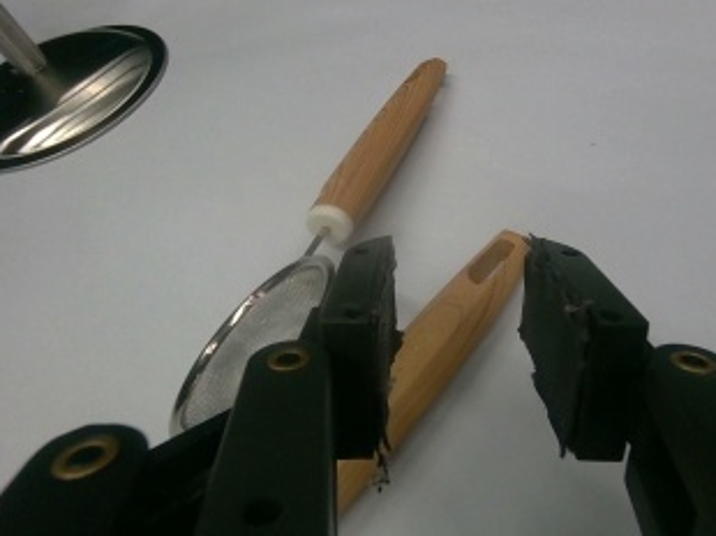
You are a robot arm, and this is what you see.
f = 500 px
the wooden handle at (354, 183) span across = 0.8 in.
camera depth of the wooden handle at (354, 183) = 7.5 in.
